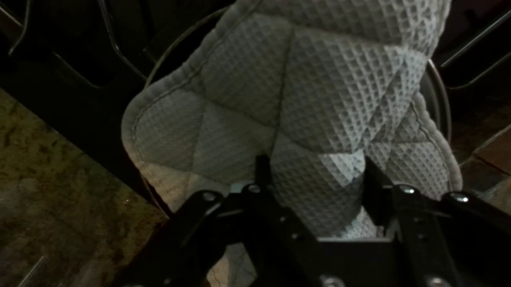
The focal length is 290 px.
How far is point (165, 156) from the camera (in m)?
0.18
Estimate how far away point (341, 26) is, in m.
0.12
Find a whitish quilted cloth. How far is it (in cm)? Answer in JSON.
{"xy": [293, 89], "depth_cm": 13.7}
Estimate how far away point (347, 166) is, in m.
0.14
